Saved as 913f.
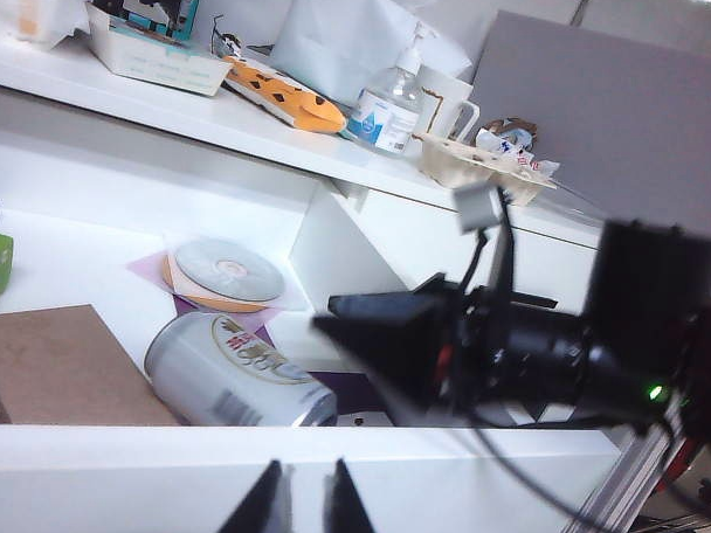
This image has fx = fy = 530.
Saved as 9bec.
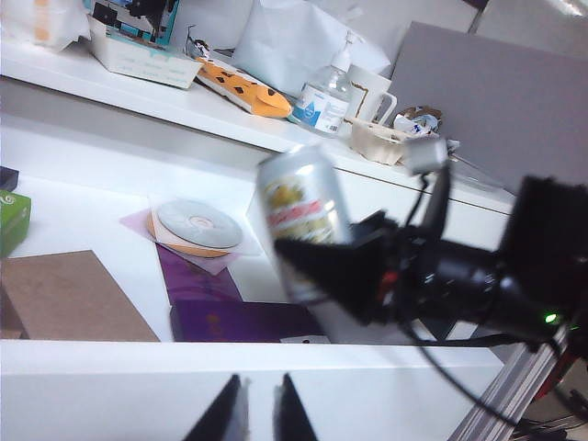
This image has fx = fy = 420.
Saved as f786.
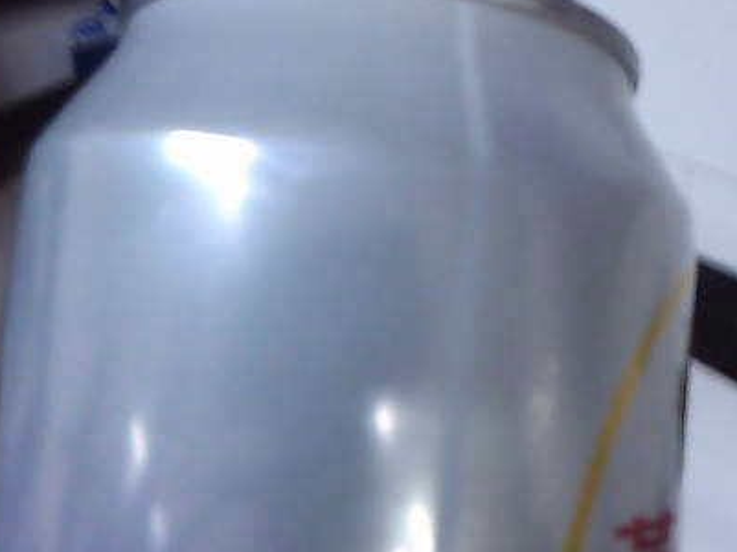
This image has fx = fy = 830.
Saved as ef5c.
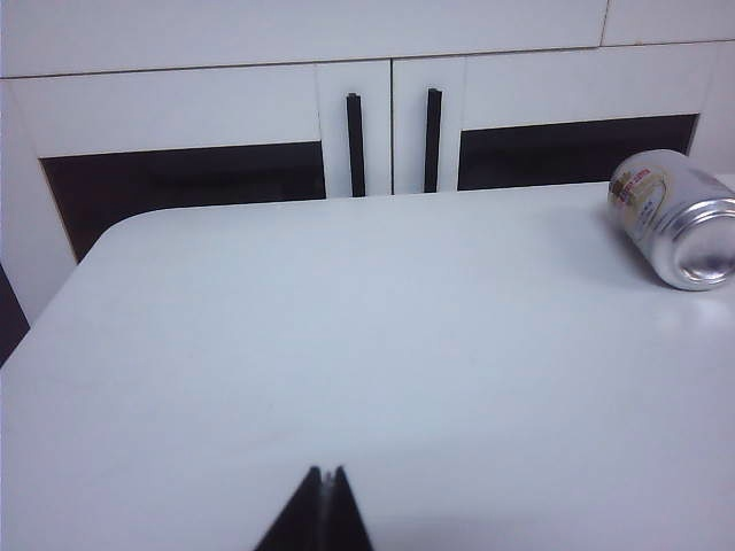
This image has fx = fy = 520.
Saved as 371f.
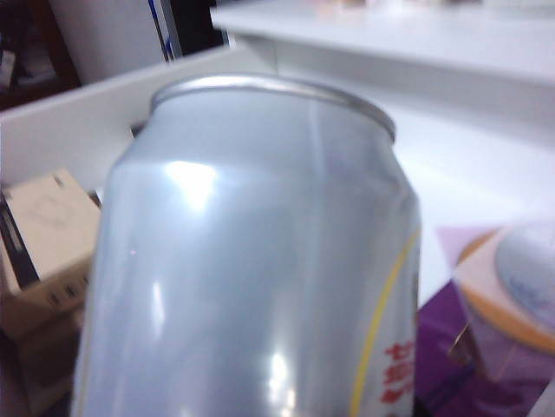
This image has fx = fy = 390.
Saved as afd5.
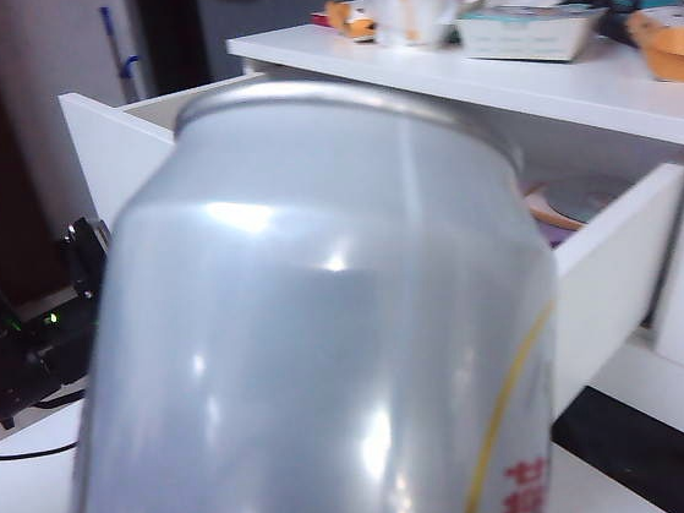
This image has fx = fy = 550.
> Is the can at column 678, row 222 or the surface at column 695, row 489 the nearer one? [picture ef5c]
the surface at column 695, row 489
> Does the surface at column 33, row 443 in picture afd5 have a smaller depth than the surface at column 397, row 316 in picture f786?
no
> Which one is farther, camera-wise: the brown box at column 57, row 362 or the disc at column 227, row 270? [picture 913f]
the disc
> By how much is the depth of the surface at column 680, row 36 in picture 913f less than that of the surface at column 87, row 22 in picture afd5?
1.003 meters
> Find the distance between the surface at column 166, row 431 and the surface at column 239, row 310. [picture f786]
roughly 0.011 meters
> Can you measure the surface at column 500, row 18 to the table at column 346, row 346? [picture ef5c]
roughly 0.344 meters
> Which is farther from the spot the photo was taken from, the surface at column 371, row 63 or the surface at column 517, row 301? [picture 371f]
the surface at column 371, row 63
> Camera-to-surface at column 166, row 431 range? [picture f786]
roughly 0.071 meters
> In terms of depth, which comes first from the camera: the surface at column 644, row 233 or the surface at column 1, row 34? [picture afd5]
the surface at column 644, row 233
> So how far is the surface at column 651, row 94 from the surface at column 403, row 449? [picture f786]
roughly 0.506 meters
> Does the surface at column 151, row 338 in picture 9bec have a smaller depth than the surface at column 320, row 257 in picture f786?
no
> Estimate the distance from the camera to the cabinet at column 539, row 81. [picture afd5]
roughly 0.505 meters
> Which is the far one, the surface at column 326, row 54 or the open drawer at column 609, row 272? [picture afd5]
the surface at column 326, row 54
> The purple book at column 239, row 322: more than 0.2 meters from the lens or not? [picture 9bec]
yes
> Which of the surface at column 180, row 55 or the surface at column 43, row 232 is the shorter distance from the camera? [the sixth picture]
the surface at column 180, row 55
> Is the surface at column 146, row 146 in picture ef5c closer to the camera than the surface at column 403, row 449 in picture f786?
no
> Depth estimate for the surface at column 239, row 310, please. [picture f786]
roughly 0.071 meters
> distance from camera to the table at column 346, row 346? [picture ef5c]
roughly 0.303 meters
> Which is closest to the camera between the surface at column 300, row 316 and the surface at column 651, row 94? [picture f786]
the surface at column 300, row 316
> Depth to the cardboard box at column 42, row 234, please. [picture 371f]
roughly 0.294 meters
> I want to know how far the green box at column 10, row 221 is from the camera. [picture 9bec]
roughly 0.363 meters
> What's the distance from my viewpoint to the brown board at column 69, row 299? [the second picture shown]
roughly 0.324 meters
